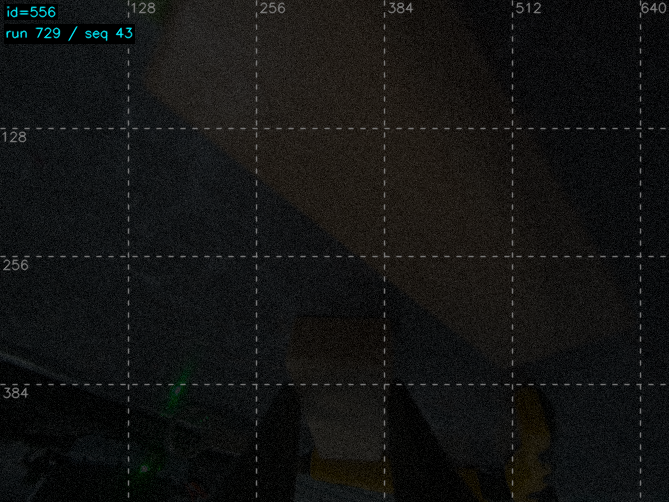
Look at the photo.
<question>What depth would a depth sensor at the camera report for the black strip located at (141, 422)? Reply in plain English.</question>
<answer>14.0 cm from the camera.</answer>
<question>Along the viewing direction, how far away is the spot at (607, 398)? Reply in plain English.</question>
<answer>Looks like 11.2 cm.</answer>
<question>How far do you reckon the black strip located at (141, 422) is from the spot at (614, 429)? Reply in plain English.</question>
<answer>The distance is about 22.8 cm.</answer>
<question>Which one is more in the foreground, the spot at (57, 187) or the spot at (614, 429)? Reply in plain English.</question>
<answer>That's the spot at (57, 187).</answer>
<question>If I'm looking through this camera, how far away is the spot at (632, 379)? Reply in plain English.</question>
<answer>Its depth is about 10.1 cm.</answer>
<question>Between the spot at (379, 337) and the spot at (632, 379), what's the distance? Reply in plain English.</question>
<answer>About 10.2 cm apart.</answer>
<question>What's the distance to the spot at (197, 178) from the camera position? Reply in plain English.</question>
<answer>Looks like 6.0 cm.</answer>
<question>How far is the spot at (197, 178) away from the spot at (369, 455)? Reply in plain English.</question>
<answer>Roughly 12.2 cm.</answer>
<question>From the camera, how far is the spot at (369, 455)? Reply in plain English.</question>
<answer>12.1 cm from the camera.</answer>
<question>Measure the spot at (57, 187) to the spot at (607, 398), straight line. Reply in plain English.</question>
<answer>Somewhere around 19.3 cm.</answer>
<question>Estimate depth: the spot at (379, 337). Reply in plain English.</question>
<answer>Roughly 8.1 cm from the viewpoint.</answer>
